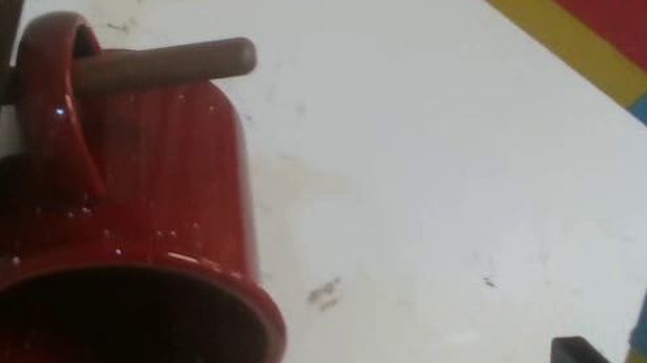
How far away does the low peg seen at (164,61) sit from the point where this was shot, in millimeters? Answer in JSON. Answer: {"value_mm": 196}
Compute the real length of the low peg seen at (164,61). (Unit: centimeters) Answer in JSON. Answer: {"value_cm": 4.7}
